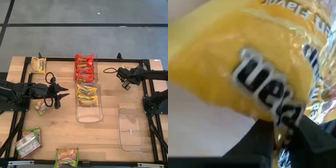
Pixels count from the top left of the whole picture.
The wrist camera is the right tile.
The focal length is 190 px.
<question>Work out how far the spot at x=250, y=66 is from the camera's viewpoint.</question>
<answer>About 8.9 centimetres</answer>
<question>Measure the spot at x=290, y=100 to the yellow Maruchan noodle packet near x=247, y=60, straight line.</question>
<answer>About 2.8 centimetres</answer>
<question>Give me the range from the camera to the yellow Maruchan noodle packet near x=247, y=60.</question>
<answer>About 9.0 centimetres</answer>
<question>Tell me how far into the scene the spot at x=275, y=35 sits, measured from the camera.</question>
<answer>About 9.4 centimetres</answer>
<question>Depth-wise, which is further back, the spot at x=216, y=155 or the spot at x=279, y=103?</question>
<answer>The spot at x=216, y=155</answer>
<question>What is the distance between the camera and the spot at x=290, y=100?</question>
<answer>About 8.8 centimetres</answer>
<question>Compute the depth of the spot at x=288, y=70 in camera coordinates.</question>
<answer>About 8.8 centimetres</answer>
